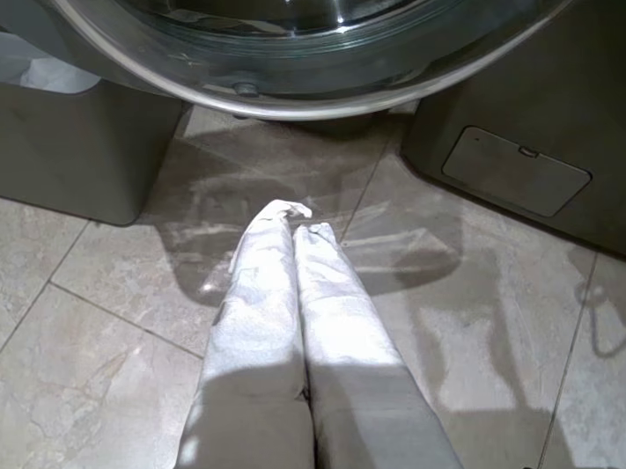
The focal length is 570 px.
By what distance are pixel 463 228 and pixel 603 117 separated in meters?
0.239

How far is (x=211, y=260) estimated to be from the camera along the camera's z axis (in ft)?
2.608

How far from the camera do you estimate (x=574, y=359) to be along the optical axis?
79.3cm

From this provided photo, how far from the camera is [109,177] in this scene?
69.5cm

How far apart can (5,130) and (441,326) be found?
1.972 ft

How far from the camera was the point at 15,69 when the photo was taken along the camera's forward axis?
0.773 metres

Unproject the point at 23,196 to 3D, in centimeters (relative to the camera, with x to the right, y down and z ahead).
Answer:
(-41.7, -5.6, 78.0)

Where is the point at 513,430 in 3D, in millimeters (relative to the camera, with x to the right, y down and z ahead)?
(249, 247, 742)

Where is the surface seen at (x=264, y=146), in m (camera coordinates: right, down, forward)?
(-0.077, -0.136, 0.890)

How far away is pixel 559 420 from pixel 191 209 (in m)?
0.564

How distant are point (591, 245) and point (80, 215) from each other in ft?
2.416

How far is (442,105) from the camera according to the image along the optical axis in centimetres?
75.6

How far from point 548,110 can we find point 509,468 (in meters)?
0.429

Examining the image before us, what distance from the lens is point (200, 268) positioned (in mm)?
786

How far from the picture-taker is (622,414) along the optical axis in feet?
2.527

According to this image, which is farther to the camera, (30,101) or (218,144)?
(218,144)

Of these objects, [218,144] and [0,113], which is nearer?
[0,113]

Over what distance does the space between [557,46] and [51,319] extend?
681 mm

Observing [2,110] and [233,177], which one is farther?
[233,177]

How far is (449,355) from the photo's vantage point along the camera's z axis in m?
0.773

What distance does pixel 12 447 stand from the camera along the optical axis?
2.146 ft
